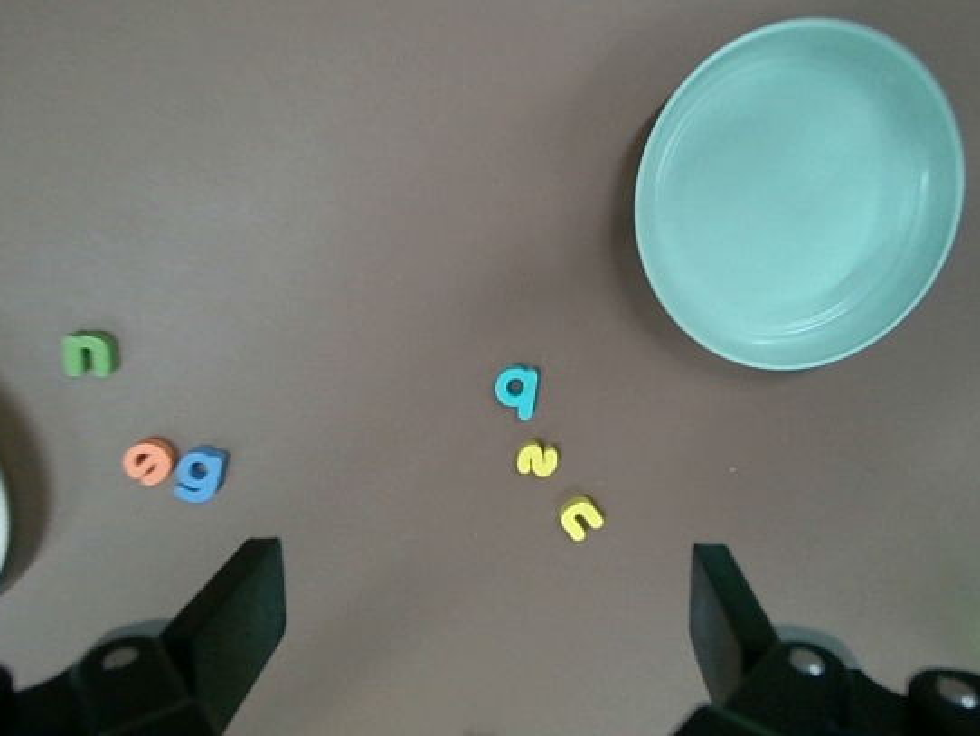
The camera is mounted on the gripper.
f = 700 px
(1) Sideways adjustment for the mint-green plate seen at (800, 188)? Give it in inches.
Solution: Right by 6.7 inches
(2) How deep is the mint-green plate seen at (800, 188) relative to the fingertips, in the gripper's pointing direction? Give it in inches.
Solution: 10.4 inches
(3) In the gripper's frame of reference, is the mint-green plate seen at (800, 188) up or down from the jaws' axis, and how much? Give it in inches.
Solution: Up by 3.9 inches
